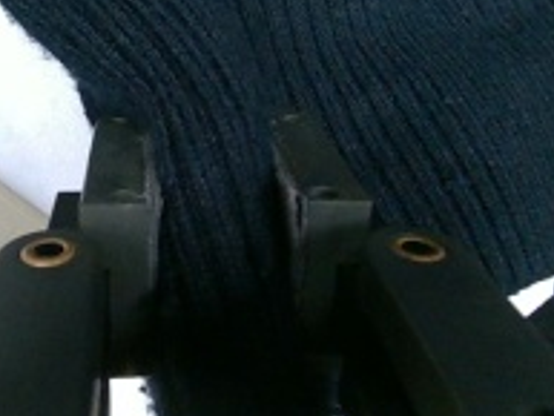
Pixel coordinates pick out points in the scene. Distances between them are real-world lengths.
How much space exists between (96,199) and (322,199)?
3.1 centimetres

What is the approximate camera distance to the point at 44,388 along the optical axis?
2.20 inches

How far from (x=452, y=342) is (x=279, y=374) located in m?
0.042

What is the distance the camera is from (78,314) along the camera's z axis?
0.217 feet

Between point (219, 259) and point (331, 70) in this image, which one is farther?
point (331, 70)

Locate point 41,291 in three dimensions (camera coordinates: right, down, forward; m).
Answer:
(-0.027, 0.010, 0.069)

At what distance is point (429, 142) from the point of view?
14.2 centimetres

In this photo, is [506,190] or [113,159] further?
[506,190]

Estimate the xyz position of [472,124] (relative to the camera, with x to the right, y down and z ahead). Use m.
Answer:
(0.042, -0.019, 0.147)

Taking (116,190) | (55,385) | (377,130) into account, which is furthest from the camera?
(377,130)

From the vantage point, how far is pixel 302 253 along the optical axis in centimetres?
9.0

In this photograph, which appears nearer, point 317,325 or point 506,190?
point 317,325

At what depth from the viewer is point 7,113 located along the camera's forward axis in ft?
0.613

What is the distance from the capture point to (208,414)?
10.3 centimetres

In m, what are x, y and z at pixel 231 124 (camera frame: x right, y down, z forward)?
(-0.008, -0.015, 0.111)

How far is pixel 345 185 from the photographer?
92mm

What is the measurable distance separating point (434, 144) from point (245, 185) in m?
0.053

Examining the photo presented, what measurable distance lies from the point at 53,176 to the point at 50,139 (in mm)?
13

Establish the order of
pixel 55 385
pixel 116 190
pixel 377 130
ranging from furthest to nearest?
1. pixel 377 130
2. pixel 116 190
3. pixel 55 385

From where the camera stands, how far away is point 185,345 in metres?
0.101

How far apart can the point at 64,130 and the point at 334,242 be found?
0.429 feet

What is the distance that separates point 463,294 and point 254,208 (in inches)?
1.60

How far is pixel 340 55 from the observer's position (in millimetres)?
148
